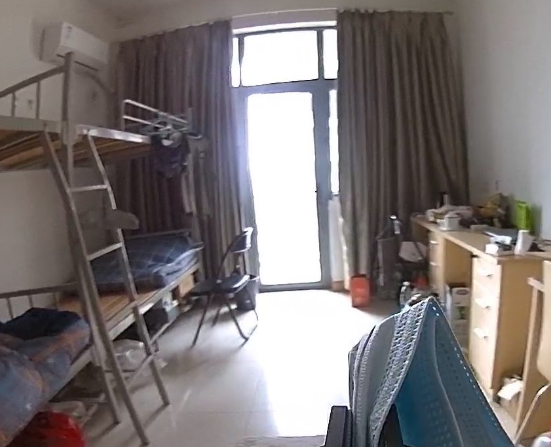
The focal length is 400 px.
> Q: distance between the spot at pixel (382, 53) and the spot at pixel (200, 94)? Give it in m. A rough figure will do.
approximately 1.7 meters
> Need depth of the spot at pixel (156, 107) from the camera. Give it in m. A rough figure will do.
approximately 3.8 meters
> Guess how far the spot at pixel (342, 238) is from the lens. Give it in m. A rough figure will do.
approximately 3.7 meters
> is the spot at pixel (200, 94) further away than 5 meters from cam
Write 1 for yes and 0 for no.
0
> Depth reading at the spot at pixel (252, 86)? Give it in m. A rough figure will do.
approximately 3.8 meters
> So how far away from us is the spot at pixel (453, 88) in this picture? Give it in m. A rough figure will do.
approximately 3.4 meters
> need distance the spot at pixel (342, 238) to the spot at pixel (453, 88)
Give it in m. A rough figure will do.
approximately 1.8 meters
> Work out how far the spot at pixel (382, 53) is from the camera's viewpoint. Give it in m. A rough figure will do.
approximately 3.5 meters
